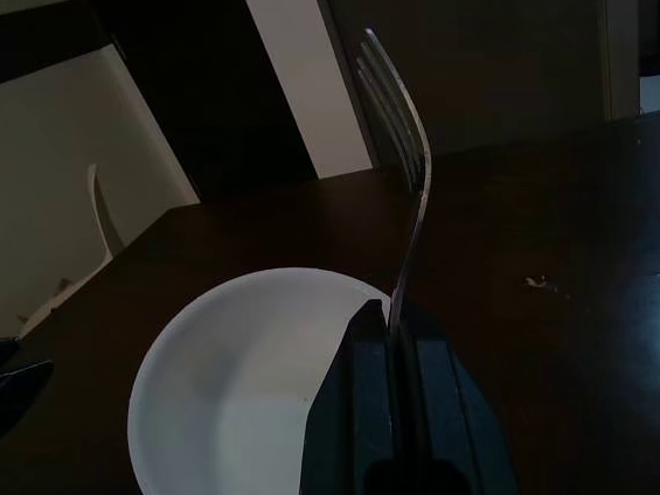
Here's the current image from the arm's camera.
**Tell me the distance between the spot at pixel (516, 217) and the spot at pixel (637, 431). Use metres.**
Around 0.226 m, point to point.

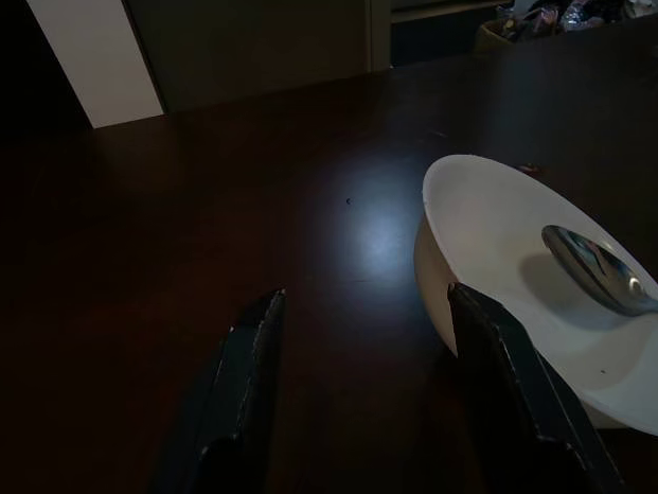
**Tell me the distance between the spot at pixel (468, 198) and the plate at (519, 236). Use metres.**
Around 0.035 m, point to point.

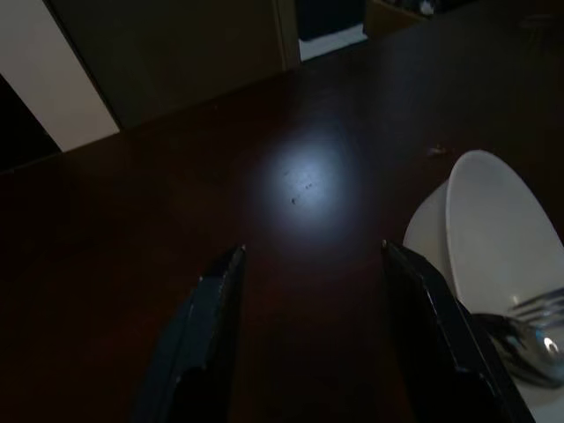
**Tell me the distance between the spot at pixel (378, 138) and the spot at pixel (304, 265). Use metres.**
Around 0.165 m, point to point.

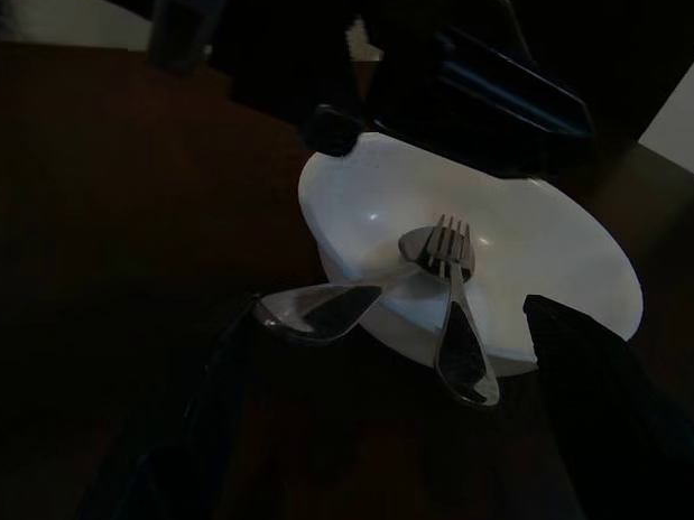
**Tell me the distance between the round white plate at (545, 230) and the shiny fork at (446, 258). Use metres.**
Around 0.071 m, point to point.

